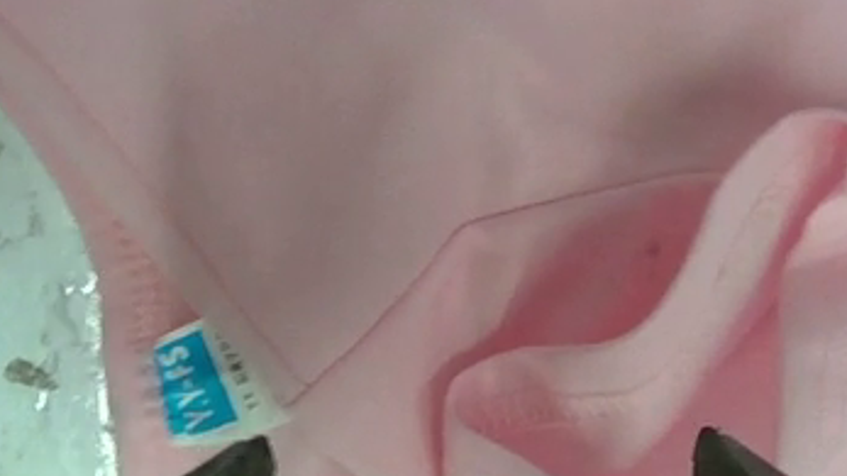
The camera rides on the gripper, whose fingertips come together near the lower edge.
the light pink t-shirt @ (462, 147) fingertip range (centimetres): 8
